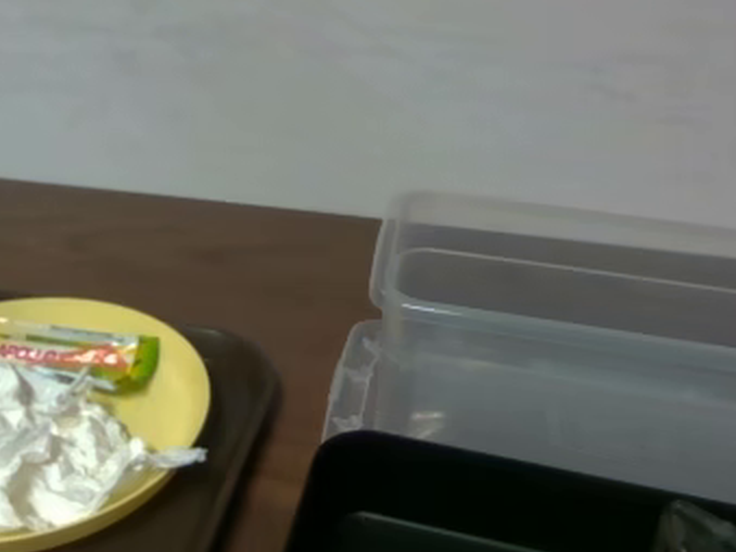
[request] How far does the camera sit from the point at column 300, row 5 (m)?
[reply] 0.552 metres
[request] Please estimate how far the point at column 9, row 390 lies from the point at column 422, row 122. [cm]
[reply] 39.0 centimetres
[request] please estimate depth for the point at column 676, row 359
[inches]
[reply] 15.0 inches
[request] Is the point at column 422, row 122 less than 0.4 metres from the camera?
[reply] No
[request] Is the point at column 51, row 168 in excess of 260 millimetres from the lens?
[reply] Yes
